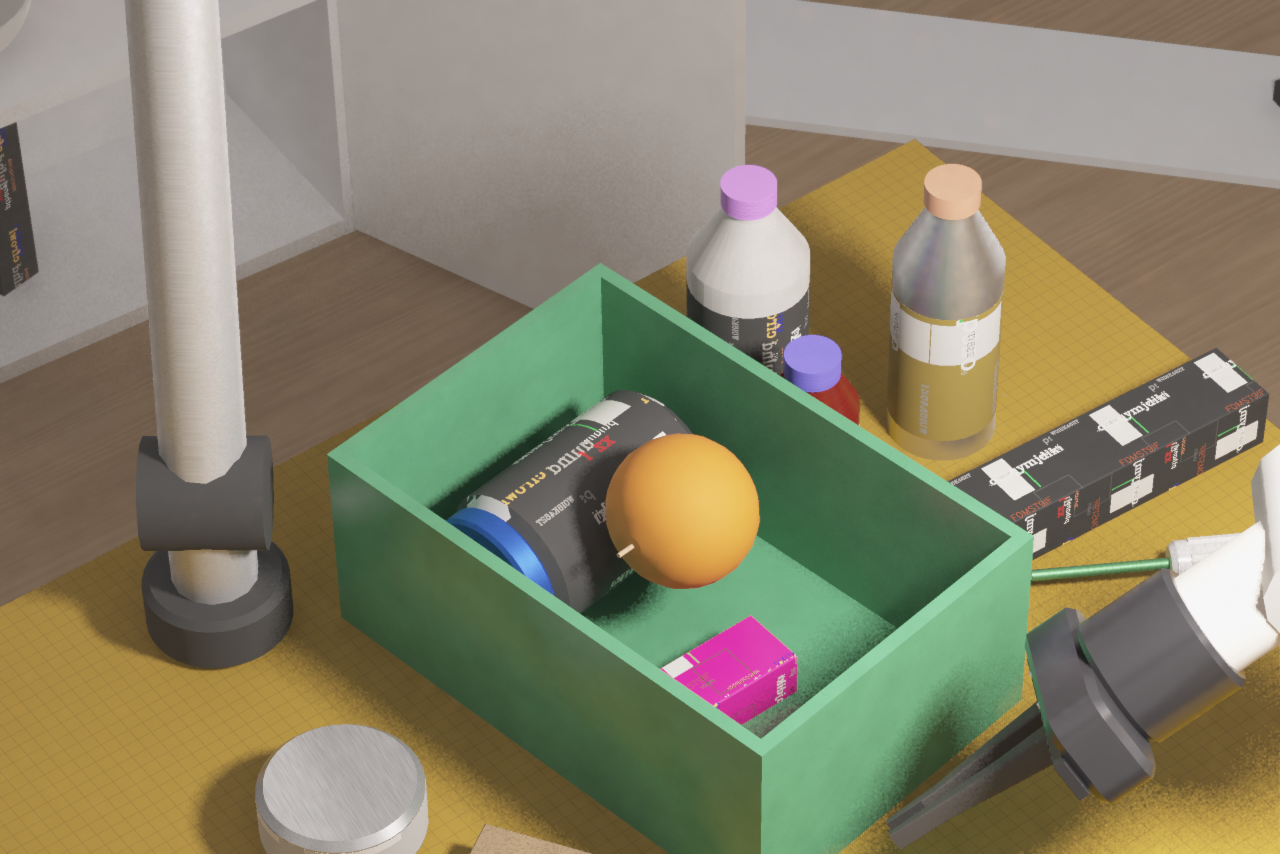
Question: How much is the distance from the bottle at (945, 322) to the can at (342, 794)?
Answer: Approximately 0.42 m

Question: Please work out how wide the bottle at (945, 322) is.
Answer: Approximately 0.06 m

